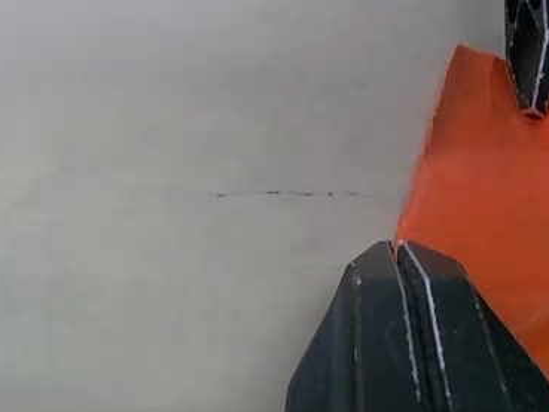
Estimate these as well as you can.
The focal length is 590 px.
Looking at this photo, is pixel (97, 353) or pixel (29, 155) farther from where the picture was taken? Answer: It's pixel (29, 155).
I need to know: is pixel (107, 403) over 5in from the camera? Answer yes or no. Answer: no
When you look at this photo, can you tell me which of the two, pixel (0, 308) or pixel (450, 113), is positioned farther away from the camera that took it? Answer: My answer is pixel (450, 113).
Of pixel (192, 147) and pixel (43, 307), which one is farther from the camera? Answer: Probably pixel (192, 147).
